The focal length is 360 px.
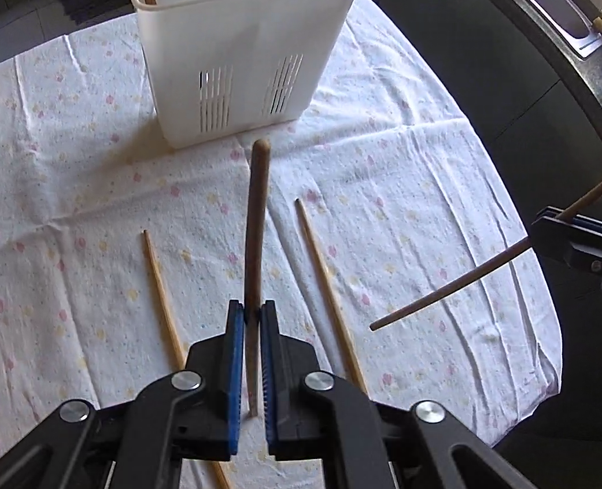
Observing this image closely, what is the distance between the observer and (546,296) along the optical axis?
34.6cm

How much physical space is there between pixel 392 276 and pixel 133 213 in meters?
0.22

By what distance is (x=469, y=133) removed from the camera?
380 mm

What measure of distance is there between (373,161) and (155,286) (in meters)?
0.22

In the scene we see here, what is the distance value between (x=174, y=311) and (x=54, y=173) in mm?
166

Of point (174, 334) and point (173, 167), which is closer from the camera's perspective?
point (174, 334)

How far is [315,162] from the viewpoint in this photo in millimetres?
317

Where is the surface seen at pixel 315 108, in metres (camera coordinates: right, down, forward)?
(0.017, -0.134, 0.335)

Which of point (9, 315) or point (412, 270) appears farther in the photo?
point (412, 270)

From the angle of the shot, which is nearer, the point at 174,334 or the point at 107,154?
the point at 174,334

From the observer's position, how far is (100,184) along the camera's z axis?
26.3 centimetres

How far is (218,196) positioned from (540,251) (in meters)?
0.24

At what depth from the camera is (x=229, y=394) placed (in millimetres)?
74

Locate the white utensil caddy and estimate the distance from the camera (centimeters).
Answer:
(242,43), 19.5 centimeters

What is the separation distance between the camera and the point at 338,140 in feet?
1.08

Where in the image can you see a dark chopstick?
(257,217)

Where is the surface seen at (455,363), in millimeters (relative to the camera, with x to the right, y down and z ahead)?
(145, 110, 295)

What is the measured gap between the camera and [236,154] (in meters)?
0.30

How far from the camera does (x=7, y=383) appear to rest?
0.647ft
